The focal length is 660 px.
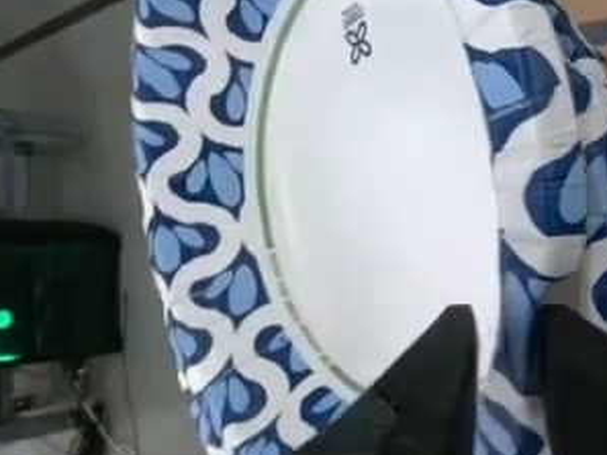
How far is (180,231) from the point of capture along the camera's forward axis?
0.220 metres

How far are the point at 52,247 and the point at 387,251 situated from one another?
2726mm

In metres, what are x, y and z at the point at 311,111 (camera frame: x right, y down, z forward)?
(0.003, -0.035, 0.201)

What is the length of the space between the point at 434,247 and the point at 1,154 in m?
3.247

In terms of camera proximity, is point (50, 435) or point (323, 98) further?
point (50, 435)

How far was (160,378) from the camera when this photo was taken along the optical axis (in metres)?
2.393

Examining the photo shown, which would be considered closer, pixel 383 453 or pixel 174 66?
pixel 383 453

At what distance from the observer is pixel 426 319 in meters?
0.163

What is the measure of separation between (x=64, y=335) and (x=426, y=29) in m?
2.805

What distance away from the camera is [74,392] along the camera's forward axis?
2.986 metres

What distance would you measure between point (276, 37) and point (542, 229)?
0.442 ft

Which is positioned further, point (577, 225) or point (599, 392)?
point (577, 225)

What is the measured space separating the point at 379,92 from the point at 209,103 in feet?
0.217

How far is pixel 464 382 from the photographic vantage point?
3.00 inches

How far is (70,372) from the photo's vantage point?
3.001m

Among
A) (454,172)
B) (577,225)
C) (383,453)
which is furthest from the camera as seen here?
(454,172)

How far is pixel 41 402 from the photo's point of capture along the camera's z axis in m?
3.010

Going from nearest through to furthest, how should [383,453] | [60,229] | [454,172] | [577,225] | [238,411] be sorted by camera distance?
[383,453], [577,225], [454,172], [238,411], [60,229]

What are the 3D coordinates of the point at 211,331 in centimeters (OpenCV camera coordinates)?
(-2.7, 3.2, 21.2)

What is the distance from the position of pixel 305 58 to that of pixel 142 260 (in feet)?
7.809

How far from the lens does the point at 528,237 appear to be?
91 millimetres

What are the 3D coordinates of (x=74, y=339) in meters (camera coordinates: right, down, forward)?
(-0.851, 0.431, 2.775)

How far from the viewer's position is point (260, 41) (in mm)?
208
